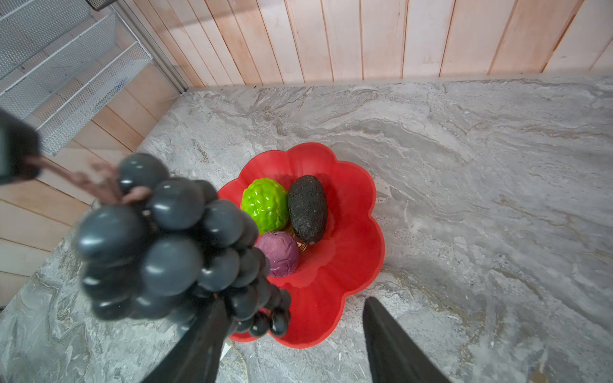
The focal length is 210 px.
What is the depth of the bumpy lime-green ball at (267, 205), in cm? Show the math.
Actual size ≈ 7.2 cm
Opposite edges: (251, 184), (284, 226)
Size in the image = sqrt((284 - 251)^2 + (226 - 184)^2) = 53 px
Distance from the camera = focal length * actual size / size in the image = 210 * 7.2 / 53 = 28.5 cm
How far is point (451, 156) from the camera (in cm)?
29.8
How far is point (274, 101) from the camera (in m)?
0.513
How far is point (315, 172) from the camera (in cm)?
33.1
